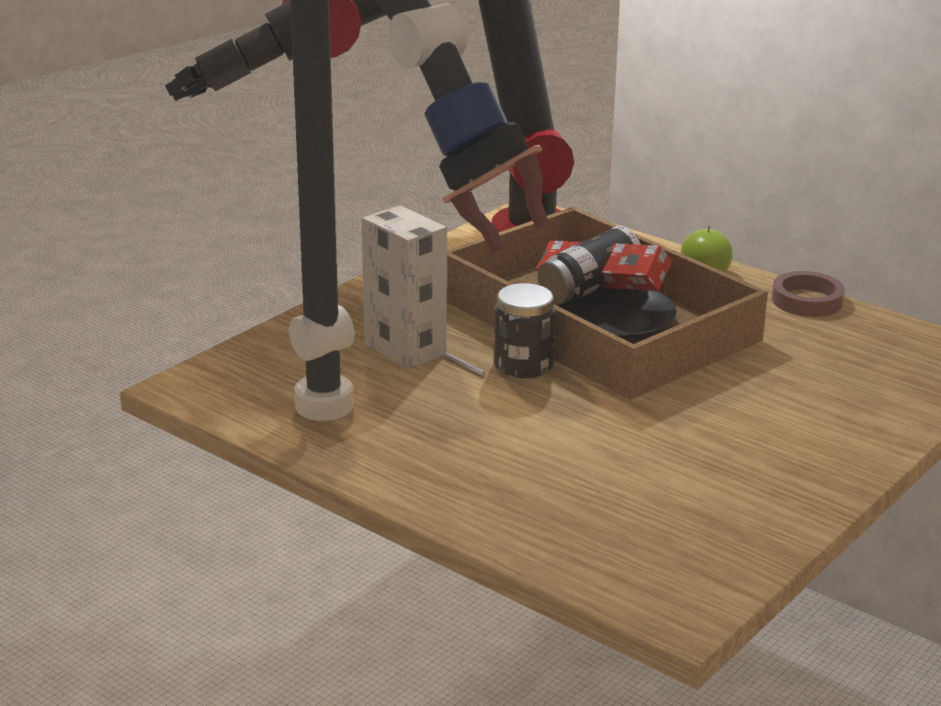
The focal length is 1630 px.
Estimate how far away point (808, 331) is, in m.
2.269
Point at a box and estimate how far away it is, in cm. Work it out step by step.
Pixel: (404, 286)
Edges: (403, 207), (407, 368)
Apparent size = sqrt((407 - 403)^2 + (368 - 207)^2) = 161 px
Physical size: about 21.2 cm
Depth = focal length * physical size / apparent size = 1630 * 21.2 / 161 = 214.6 cm
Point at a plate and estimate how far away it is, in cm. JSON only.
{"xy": [624, 310], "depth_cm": 230.6}
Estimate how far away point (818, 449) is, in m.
1.990
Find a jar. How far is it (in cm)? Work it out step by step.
Pixel: (582, 265)
Edges: (579, 242), (601, 287)
Apparent size = sqrt((601 - 579)^2 + (287 - 242)^2) = 50 px
Physical size: about 6.9 cm
Depth = focal length * physical size / apparent size = 1630 * 6.9 / 50 = 224.9 cm
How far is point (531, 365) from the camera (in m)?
2.126
